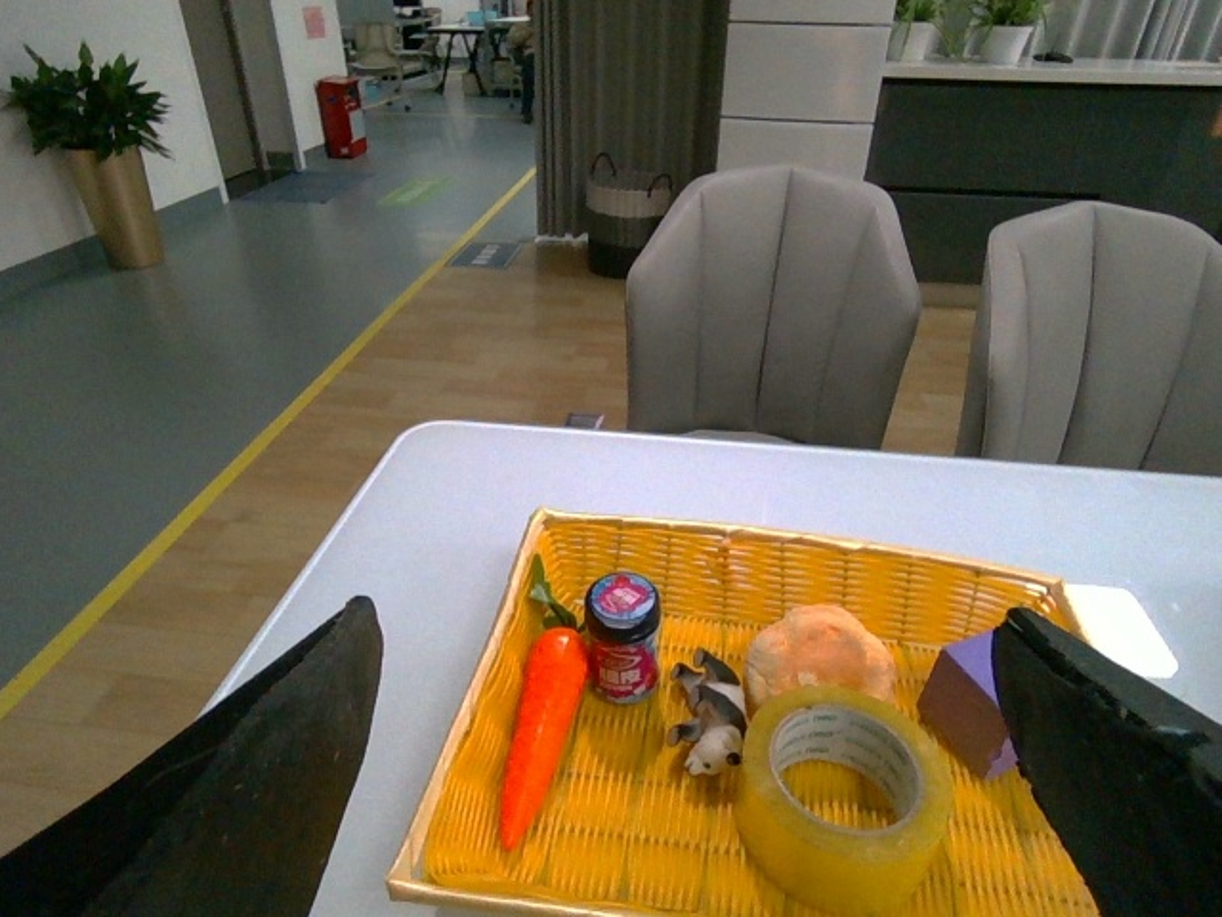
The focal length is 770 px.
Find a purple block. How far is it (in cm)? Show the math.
Position in the image: (957, 705)
Opposite edges: (950, 644), (975, 774)
Span in pixels = √((975 - 950)² + (774 - 644)²) = 132 px
Actual span ≈ 7.9 cm
Distance = focal length · actual span / span in pixels = 770 · 7.9 / 132 = 46.1 cm
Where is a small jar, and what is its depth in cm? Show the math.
Position in the image: (621, 600)
Opposite edges: (622, 572), (622, 702)
Span in pixels = 702 - 572 = 130 px
Actual span ≈ 8.5 cm
Distance = focal length · actual span / span in pixels = 770 · 8.5 / 130 = 50.3 cm
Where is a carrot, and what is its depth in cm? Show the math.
Position in the image: (558, 663)
Opposite edges: (518, 703), (574, 711)
Span in pixels = √((574 - 518)² + (711 - 703)²) = 57 px
Actual span ≈ 3.5 cm
Distance = focal length · actual span / span in pixels = 770 · 3.5 / 57 = 47.3 cm
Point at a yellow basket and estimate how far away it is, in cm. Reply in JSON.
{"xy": [634, 835], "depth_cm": 42.4}
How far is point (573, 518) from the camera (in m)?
0.559
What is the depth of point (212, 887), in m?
0.066
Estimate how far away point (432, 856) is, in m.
0.360
